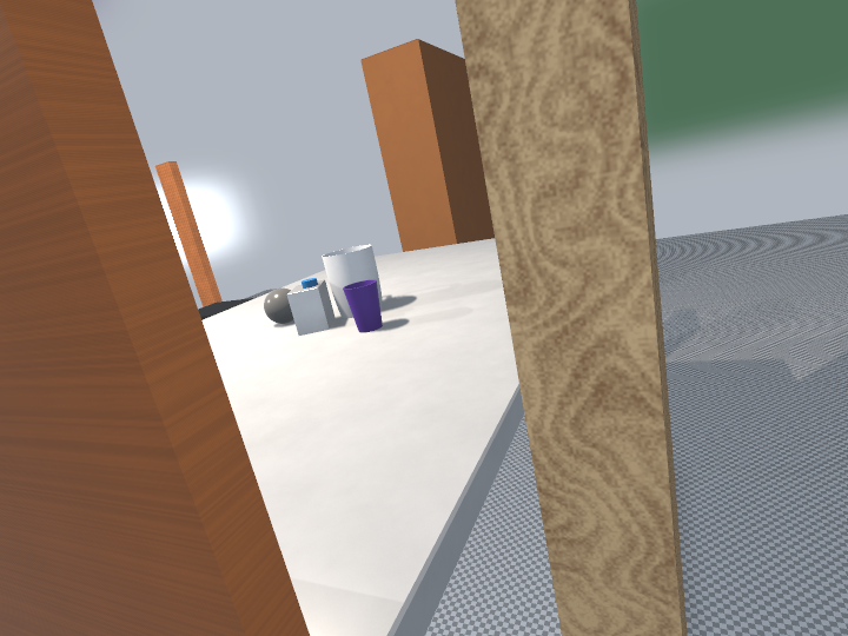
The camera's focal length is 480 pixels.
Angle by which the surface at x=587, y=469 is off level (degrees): 90
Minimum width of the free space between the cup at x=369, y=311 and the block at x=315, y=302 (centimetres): 6.1
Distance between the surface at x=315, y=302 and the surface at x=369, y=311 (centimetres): 11.5
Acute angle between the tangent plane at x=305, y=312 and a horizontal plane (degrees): 90
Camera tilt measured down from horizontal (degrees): 15
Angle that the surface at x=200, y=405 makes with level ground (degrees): 90
